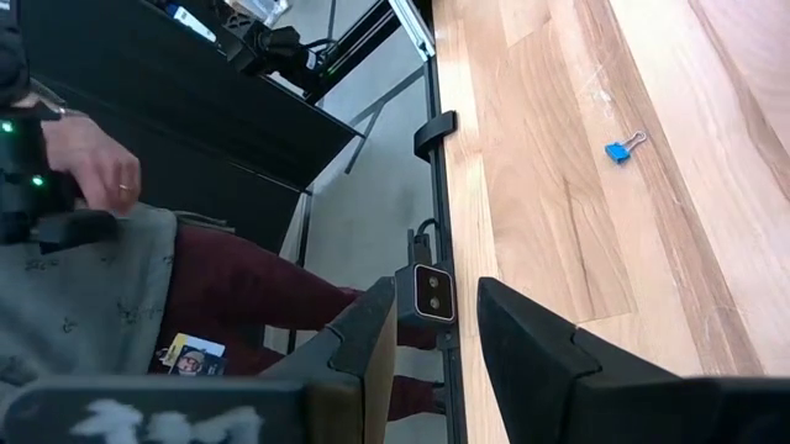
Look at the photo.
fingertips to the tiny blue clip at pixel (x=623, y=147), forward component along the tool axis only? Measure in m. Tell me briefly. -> The tiny blue clip at pixel (x=623, y=147): 0.19m.
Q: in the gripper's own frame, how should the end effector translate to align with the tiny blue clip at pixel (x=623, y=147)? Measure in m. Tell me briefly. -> Shift 0.15m to the right and 0.01m up.
